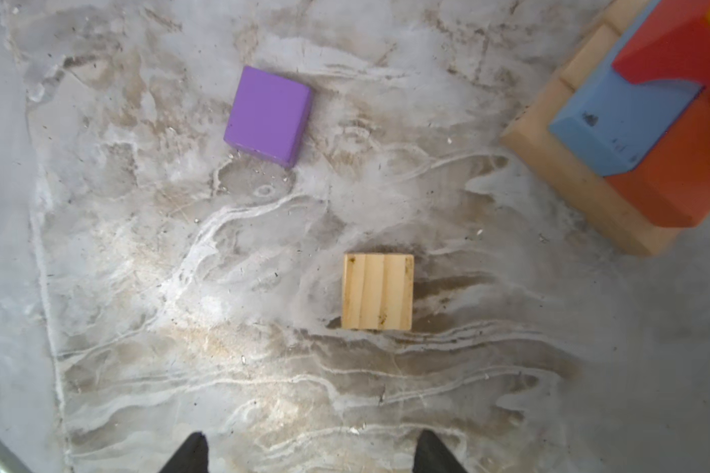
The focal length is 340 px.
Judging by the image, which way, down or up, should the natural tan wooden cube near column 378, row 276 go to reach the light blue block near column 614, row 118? Up
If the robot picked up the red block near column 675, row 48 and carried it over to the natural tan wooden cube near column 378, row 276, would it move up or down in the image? Down
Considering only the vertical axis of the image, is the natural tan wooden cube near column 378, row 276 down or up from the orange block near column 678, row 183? Down
